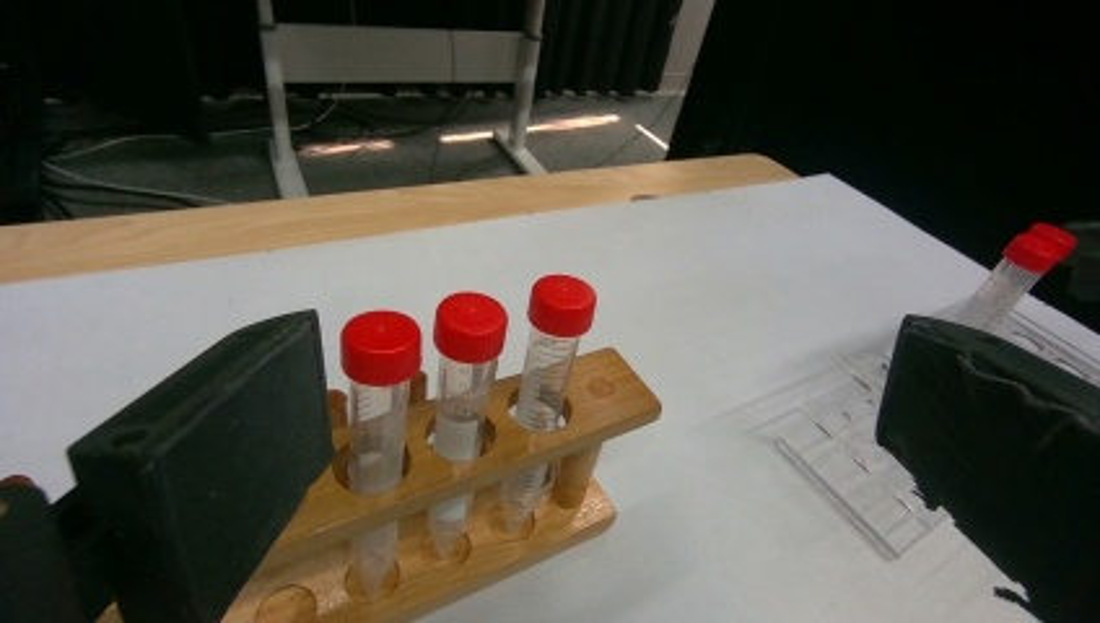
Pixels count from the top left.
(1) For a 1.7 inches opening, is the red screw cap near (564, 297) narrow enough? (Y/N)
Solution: Y
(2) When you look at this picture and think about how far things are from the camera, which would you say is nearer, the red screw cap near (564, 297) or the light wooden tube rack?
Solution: The closer one is the red screw cap.
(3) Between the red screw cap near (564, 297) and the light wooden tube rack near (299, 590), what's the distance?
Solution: Around 5.8 inches, point to point.
